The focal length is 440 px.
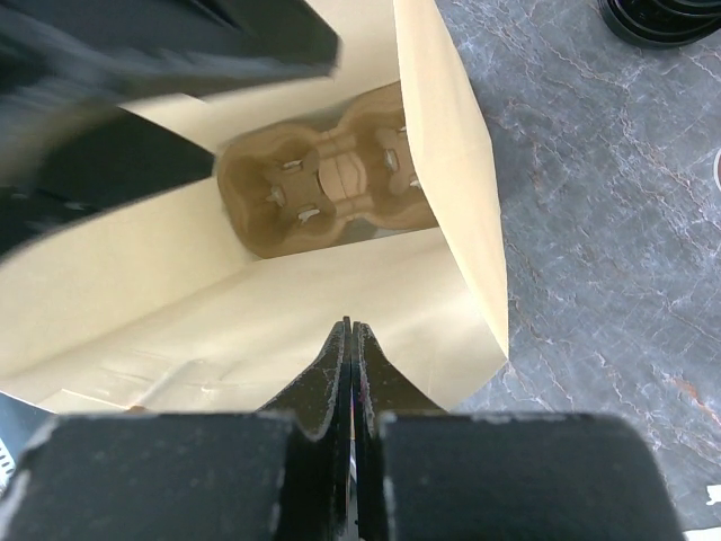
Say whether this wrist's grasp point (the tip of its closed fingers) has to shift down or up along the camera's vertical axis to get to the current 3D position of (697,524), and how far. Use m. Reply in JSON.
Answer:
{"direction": "down", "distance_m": 0.193}

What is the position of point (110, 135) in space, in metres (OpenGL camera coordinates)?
(-0.095, 0.052, -0.167)

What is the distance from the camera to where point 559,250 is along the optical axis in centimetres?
35.6

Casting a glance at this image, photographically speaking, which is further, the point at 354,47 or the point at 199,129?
the point at 199,129

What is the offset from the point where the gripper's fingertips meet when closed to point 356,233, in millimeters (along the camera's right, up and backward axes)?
(0, 52, -216)

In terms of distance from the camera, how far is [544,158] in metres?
0.345

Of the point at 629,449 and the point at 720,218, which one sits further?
the point at 720,218

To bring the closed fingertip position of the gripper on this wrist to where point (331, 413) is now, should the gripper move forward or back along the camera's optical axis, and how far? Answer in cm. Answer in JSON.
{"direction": "back", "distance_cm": 7.1}

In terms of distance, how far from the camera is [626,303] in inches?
13.77

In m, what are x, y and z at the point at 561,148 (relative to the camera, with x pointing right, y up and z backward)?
(0.158, 0.096, -0.340)

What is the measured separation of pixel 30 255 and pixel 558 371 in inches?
15.10

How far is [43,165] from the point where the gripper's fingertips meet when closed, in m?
0.121

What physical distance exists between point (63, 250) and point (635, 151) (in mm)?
388

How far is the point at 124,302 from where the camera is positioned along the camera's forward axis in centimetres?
27.2

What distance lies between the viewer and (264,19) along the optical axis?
0.348 feet

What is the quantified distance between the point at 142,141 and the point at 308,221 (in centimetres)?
22.3

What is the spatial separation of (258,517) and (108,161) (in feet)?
0.558

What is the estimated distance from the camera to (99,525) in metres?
0.030

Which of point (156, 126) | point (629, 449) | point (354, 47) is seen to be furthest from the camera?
point (354, 47)

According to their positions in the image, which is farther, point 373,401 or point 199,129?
point 199,129

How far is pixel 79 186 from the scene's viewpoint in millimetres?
156

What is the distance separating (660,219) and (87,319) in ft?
1.305

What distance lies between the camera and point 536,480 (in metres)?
0.031

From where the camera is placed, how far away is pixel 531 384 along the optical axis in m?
0.384

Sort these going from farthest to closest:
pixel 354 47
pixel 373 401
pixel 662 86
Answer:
1. pixel 662 86
2. pixel 354 47
3. pixel 373 401

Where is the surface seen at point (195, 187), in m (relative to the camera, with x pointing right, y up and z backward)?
(-0.129, 0.066, -0.348)

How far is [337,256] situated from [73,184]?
0.214m
